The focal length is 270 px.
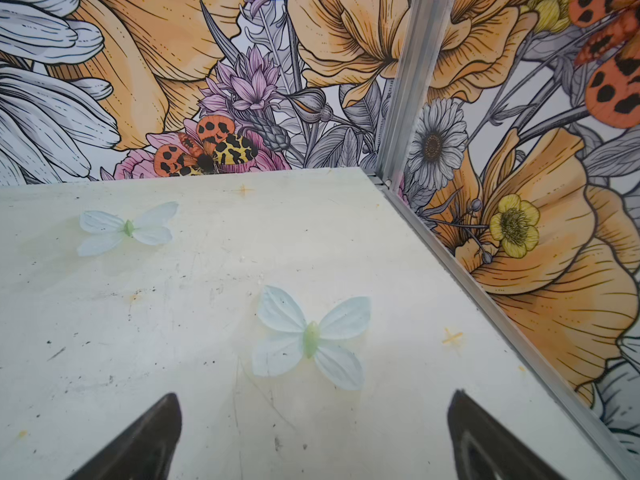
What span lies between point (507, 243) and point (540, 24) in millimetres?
200

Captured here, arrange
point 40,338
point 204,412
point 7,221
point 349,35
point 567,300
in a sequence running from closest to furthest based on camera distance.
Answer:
point 204,412
point 40,338
point 567,300
point 7,221
point 349,35

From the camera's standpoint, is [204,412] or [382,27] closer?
[204,412]

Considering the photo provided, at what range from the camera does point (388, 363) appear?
0.689 feet

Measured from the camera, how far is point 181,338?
20.9 cm

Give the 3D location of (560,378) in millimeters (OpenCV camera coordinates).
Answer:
(241, 130, 269)

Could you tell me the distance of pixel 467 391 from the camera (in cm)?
20.0

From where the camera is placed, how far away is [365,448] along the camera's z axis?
16.7 centimetres

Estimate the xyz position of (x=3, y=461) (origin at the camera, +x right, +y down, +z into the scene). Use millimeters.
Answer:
(-181, 118, 143)

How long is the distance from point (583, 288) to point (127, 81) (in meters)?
0.538

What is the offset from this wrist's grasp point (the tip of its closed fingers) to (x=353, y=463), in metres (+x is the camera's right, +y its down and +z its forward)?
(0.024, 0.074, 0.068)

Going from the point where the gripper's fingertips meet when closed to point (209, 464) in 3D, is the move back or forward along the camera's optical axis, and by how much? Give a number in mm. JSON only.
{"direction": "forward", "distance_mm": 60}

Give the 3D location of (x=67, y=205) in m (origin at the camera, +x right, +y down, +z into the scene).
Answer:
(-0.307, -0.040, 0.322)

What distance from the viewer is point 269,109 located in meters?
0.405

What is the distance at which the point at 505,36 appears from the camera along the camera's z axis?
0.984ft

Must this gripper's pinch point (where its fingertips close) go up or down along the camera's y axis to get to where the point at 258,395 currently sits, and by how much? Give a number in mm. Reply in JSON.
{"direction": "down", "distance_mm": 47}

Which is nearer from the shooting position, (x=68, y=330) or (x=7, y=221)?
(x=68, y=330)

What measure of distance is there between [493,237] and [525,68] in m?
0.166

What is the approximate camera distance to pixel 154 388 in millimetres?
180

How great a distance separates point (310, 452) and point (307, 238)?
0.199 m

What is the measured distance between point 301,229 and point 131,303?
18.4 cm

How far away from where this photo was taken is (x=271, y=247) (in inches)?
11.73

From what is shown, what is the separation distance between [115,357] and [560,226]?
39.9 cm

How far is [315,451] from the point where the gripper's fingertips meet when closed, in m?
0.098

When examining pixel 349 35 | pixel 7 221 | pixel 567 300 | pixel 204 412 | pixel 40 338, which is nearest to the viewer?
pixel 204 412

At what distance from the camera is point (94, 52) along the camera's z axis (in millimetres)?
314

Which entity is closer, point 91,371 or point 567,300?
point 91,371
